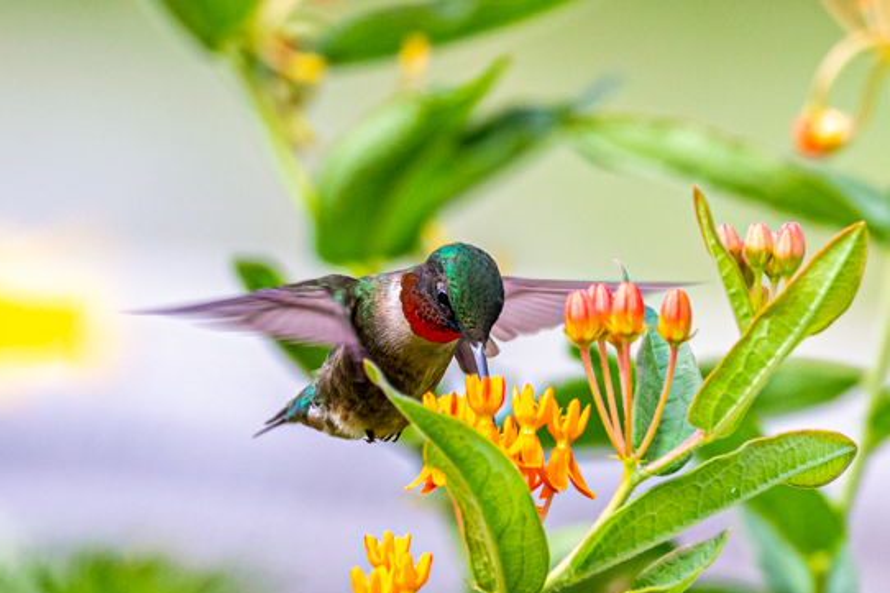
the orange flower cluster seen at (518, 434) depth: 31.7 cm
